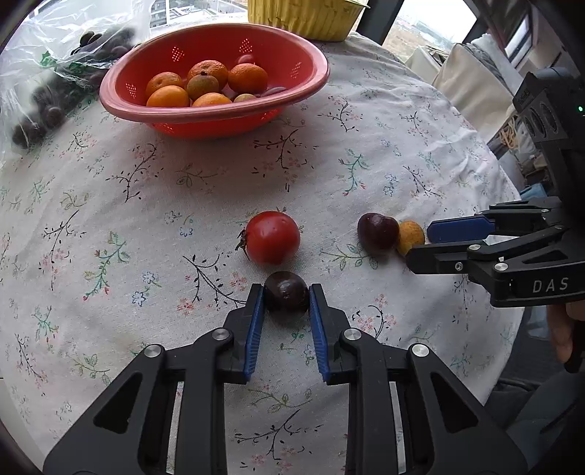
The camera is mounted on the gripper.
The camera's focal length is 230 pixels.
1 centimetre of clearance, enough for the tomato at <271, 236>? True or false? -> False
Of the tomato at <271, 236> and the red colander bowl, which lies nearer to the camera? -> The tomato
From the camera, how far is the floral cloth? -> Approximately 12.9 centimetres
